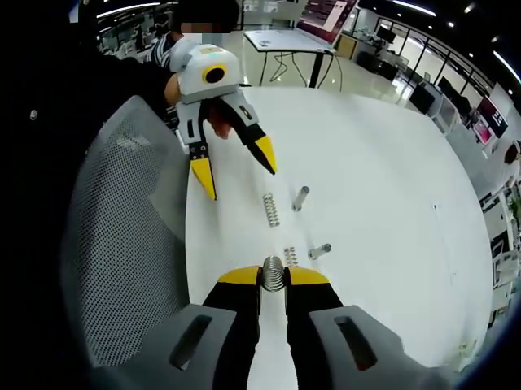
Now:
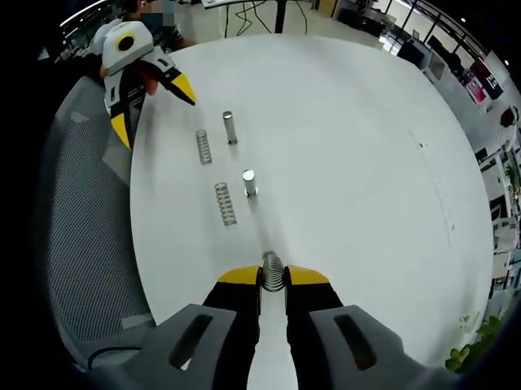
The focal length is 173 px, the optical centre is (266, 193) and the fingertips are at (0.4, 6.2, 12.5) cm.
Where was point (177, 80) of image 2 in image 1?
[261, 141]
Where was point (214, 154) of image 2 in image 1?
[281, 218]
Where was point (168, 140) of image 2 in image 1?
[234, 196]
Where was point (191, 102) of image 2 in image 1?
[271, 171]
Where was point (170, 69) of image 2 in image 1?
[253, 125]
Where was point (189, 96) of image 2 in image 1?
[271, 164]
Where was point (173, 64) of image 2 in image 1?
[256, 119]
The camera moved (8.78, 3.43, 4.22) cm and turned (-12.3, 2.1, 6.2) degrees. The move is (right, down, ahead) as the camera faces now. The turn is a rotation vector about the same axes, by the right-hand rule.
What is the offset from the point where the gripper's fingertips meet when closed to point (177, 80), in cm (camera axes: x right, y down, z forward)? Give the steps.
In image 1: (261, 141)
Lens distortion: too large to triangulate
Depth ~ 16.3 cm
Right of the camera ~ -11.3 cm
Down from the camera ~ -14.4 cm
From the fingertips = (right, down, depth) - fingertips = (-11.3, -14.4, 16.3) - (0.4, 6.2, 12.5) = (-11.7, -20.6, 3.8) cm
Is that point where the fingertips would close? no
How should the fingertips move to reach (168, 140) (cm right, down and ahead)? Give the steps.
In image 1: (234, 196)
Lens distortion: too large to triangulate
Depth ~ 23.9 cm
Right of the camera ~ -15.8 cm
Down from the camera ~ -8.5 cm
From the fingertips = (right, down, depth) - fingertips = (-15.8, -8.5, 23.9) - (0.4, 6.2, 12.5) = (-16.2, -14.7, 11.4) cm
Is that point where the fingertips would close? no
